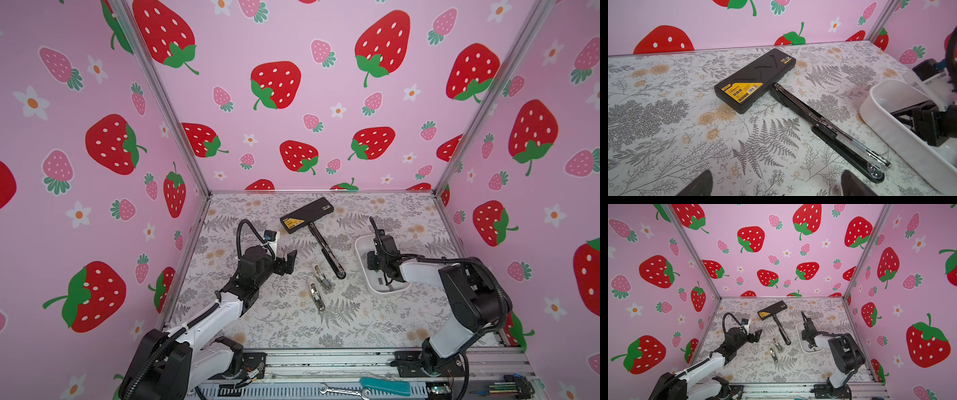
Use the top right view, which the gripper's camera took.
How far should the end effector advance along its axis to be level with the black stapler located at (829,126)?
~16.3cm

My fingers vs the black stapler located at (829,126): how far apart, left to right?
11.1cm right

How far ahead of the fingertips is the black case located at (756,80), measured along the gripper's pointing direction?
~26.2cm

